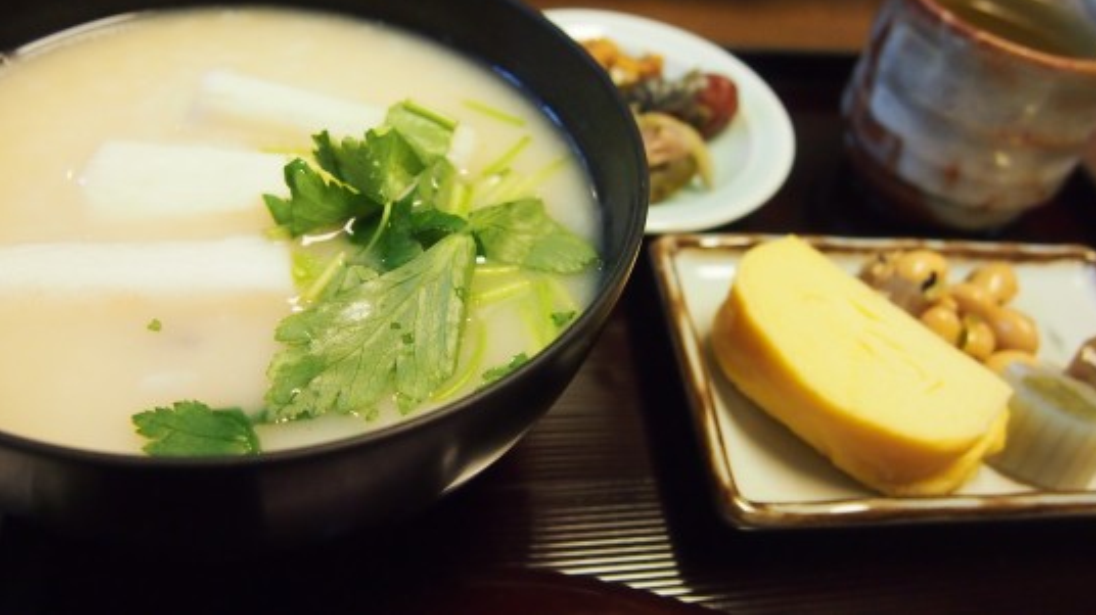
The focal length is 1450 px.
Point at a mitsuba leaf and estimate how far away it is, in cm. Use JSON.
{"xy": [375, 338], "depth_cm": 24.7}
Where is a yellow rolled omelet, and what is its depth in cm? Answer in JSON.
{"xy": [855, 372], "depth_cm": 30.2}
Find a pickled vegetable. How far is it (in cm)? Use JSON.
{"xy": [1054, 430], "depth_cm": 30.6}
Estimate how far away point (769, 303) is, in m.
0.313
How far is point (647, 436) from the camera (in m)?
0.305
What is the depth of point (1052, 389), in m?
0.317
